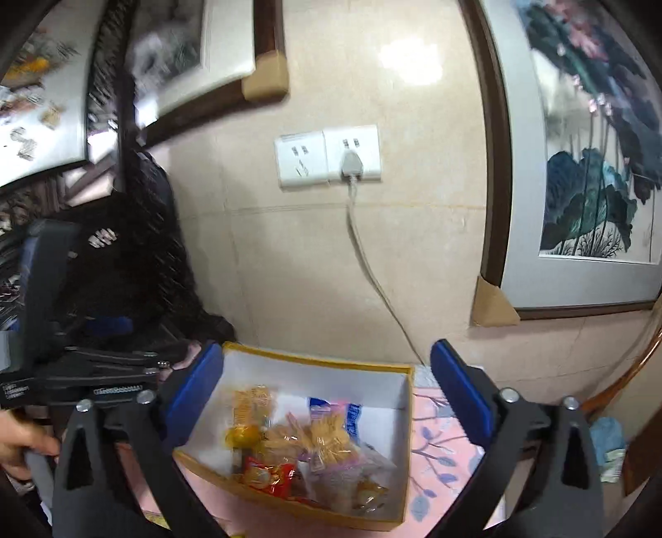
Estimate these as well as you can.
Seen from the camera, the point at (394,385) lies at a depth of 0.363 metres.
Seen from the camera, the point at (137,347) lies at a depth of 0.438 metres.
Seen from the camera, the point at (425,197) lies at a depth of 0.372 metres.
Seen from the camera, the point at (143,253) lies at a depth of 0.469 metres.
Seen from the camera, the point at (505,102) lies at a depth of 0.239 metres.
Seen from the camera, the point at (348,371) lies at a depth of 0.370 metres.
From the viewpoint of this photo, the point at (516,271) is 0.335 metres away.
